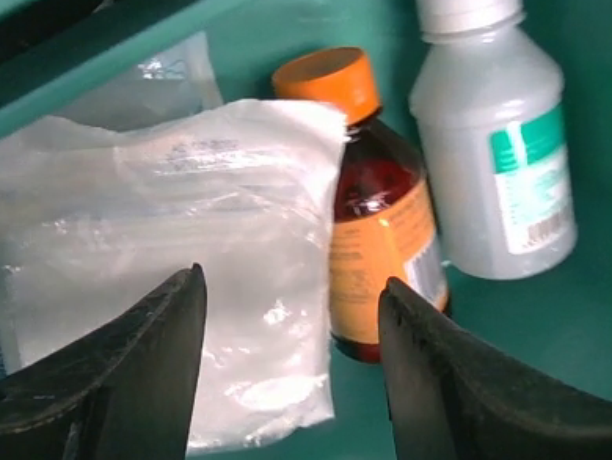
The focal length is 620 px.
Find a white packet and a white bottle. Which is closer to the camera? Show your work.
White packet: pixel (76, 217), depth: about 14.3 cm
White bottle: pixel (487, 93), depth: about 17.7 cm
Depths: 14.3 < 17.7
Closer: white packet
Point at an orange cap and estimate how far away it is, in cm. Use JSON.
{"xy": [333, 76], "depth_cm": 16.7}
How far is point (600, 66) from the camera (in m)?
0.175
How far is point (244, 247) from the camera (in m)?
0.155
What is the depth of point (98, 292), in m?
0.149
